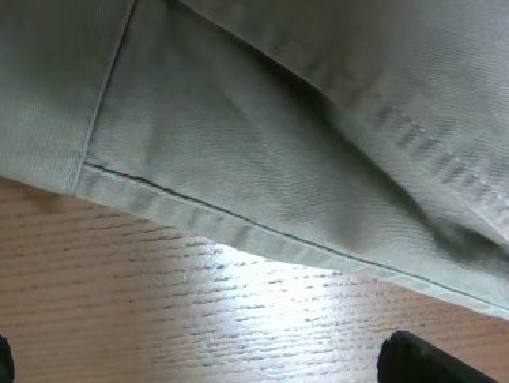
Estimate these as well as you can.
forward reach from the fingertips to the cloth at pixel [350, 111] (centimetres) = 3.6
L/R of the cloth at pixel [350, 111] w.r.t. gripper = right
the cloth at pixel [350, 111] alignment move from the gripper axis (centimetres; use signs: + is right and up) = 3.8, 4.4
